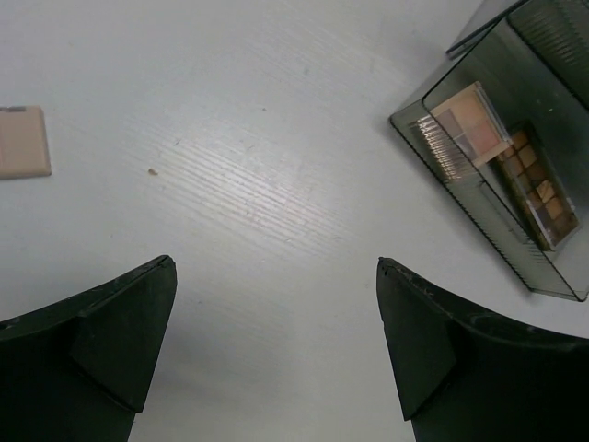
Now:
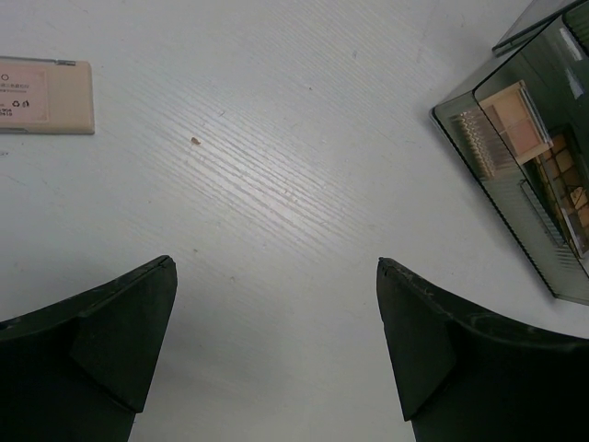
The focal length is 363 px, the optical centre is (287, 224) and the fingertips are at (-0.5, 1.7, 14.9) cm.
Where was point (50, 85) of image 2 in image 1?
[2, 133]
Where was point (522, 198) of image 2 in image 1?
[484, 199]
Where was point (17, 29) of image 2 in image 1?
out of view
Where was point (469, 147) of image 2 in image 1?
[430, 152]
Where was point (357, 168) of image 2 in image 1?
[318, 183]
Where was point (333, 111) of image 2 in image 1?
[289, 129]
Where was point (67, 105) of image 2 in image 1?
[20, 150]
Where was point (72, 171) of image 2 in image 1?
[31, 213]
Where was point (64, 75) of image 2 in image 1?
[15, 122]
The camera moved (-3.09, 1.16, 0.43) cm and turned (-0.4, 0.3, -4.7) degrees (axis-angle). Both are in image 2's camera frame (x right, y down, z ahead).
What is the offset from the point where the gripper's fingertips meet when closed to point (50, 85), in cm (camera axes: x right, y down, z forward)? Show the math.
In image 1: (2, 133)
Lens distortion: small
Corrected for the turn = (2, 133) rotated by (0.4, -0.3, 4.7) degrees = (7, 107)
Parallax in x = 7 − 50 = -43 px
Pixels from centre = 7 − 287 = -280 px
Depth = (focal length × move right − pixels from centre × move ahead) ÷ parallax = (363 × (-3.09) − (-280) × 0.43) ÷ (-43) = (-1121.67 − (-120.4)) ÷ (-43) = -1001.27 ÷ (-43) = 23.3 cm
Right of the camera ≈ -15.4 cm
Down from the camera ≈ -9.0 cm
From the fingertips = (right, down, depth) − fingertips = (-15.4, -9.0, 23.3) − (-0.5, 1.7, 14.9) = (-14.9, -10.7, 8.4) cm
Between the fingers? no
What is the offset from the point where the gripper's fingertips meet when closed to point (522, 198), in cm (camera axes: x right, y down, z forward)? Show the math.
In image 1: (484, 199)
Lens distortion: small
Corrected for the turn = (484, 199) rotated by (0.4, -0.3, 4.7) degrees = (483, 213)
Parallax in x = 483 − 522 = -39 px
Pixels from centre = 483 − 287 = 196 px
Depth = (focal length × move right − pixels from centre × move ahead) ÷ parallax = (363 × (-3.09) − 196 × 0.43) ÷ (-39) = (-1121.67 − 84.28) ÷ (-39) = -1205.95 ÷ (-39) = 30.9 cm
Right of the camera ≈ 20.3 cm
Down from the camera ≈ -2.2 cm
From the fingertips = (right, down, depth) − fingertips = (20.3, -2.2, 30.9) − (-0.5, 1.7, 14.9) = (20.8, -3.9, 16.0) cm
Between the fingers? no
